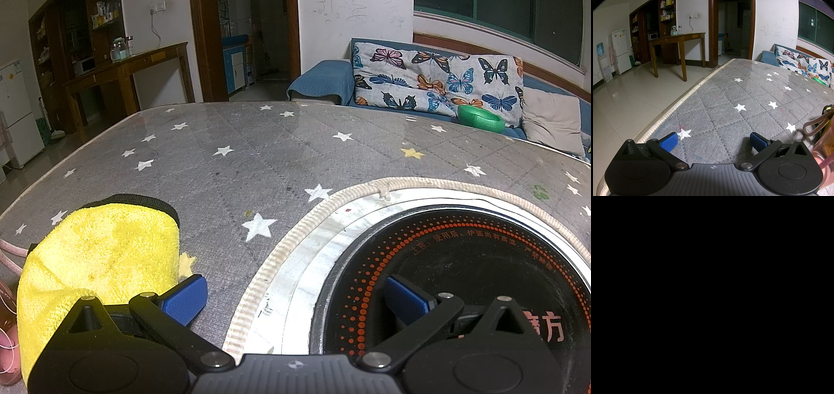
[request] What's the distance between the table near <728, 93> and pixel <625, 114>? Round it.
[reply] Approx. 1.5 meters.
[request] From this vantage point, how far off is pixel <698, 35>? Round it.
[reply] Approx. 1.7 meters.
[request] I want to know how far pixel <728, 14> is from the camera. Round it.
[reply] Approx. 3.1 meters.
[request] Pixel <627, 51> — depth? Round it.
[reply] Approx. 2.1 meters.
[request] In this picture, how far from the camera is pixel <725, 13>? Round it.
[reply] Approx. 2.9 meters.
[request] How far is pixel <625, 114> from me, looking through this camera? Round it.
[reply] Approx. 1.1 meters.
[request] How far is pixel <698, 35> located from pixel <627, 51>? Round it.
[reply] Approx. 2.2 meters.
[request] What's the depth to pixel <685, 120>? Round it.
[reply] Approx. 0.2 meters.
